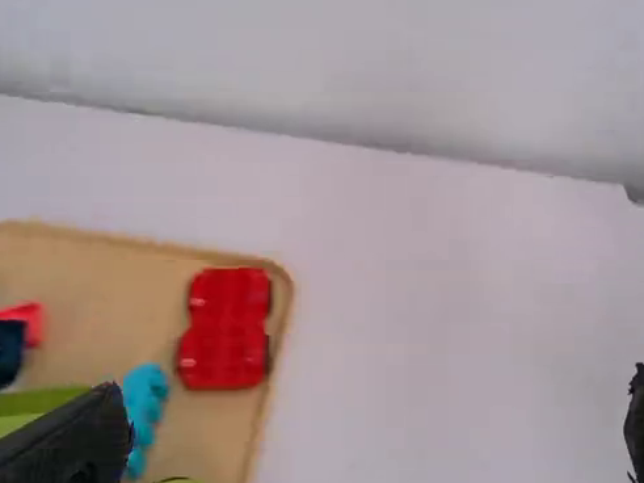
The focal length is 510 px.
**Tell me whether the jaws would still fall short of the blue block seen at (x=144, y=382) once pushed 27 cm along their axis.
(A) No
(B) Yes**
A

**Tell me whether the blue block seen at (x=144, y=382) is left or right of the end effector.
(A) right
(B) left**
B

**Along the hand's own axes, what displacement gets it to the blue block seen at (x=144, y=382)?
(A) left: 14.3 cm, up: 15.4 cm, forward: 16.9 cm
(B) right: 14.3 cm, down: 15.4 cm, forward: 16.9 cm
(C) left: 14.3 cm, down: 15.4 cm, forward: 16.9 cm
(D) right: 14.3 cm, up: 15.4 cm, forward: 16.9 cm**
C

